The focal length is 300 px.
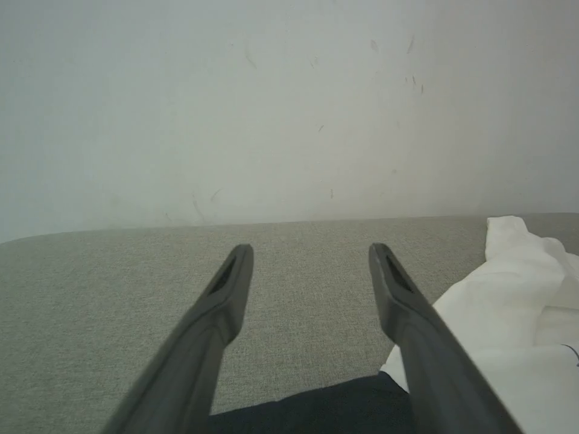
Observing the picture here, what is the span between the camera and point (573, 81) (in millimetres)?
498

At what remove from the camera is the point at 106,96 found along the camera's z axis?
48.4 cm

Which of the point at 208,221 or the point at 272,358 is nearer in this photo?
the point at 272,358

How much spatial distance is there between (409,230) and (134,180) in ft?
1.556

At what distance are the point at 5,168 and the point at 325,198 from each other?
1.814ft

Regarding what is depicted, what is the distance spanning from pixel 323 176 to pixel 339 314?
34.1 cm

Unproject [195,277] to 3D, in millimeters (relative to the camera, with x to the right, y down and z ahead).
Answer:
(-101, 65, 332)

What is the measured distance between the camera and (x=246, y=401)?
0.208m

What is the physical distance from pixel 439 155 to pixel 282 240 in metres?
0.375

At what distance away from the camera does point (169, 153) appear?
531mm

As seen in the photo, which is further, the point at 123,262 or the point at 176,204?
the point at 176,204

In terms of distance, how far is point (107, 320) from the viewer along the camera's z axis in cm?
28.2

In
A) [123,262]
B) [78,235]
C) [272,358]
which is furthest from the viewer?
[78,235]

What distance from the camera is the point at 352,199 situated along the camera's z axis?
1.945 feet

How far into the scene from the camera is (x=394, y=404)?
0.631 ft

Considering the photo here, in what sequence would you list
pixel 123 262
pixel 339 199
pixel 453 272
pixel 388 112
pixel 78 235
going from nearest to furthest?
pixel 453 272 < pixel 123 262 < pixel 78 235 < pixel 388 112 < pixel 339 199

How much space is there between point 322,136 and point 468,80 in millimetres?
282

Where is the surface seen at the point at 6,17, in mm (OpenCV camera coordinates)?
(-398, -281, 422)

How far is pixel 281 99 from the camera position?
1.634ft

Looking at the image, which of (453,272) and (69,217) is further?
(69,217)

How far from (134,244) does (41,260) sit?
104 mm

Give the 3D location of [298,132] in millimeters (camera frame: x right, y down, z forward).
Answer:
(16, -151, 525)

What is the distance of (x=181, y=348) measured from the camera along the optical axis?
0.222 ft
